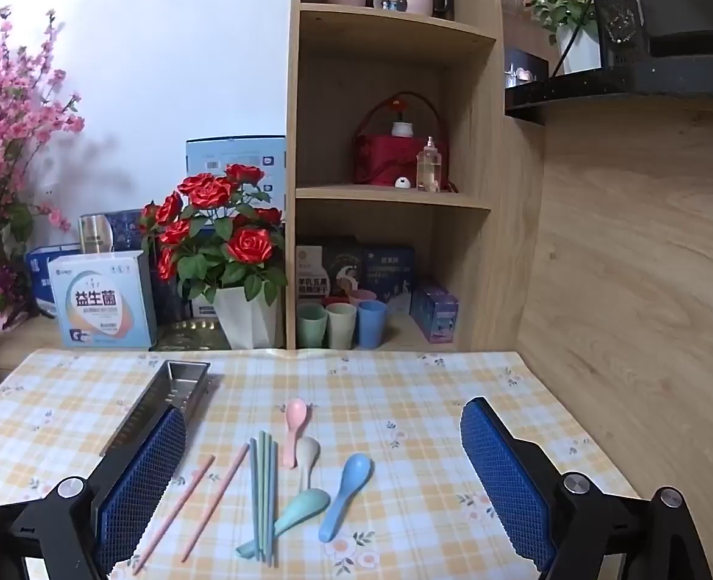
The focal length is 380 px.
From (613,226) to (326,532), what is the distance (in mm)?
652

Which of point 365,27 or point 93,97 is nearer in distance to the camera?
point 365,27

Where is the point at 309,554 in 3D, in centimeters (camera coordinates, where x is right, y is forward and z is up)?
(-4.8, 35.4, -30.4)

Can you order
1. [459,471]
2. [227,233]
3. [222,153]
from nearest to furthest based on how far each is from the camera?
1. [459,471]
2. [227,233]
3. [222,153]

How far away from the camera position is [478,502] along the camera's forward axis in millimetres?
439

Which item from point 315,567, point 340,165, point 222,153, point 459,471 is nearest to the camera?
point 315,567

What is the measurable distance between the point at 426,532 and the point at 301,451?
21.6 centimetres

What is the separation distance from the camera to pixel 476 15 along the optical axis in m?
0.69

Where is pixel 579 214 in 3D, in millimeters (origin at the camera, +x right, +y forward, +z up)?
(442, 642, 151)

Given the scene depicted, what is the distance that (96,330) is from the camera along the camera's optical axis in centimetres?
78.9

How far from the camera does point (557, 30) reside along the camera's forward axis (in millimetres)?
616

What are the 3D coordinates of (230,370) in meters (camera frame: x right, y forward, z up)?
(-0.256, 0.727, -0.164)

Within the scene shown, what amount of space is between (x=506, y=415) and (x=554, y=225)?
0.41 metres

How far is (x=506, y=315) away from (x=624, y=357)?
0.35 meters

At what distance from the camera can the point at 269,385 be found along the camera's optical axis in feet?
2.26

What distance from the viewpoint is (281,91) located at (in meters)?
0.94

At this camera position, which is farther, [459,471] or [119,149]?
[119,149]

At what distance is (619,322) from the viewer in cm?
53.5

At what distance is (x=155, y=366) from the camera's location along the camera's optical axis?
2.336ft

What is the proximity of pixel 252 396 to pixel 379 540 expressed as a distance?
366mm

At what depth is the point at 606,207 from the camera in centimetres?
56.1

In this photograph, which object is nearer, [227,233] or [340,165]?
[227,233]

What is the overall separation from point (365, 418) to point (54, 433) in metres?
0.56
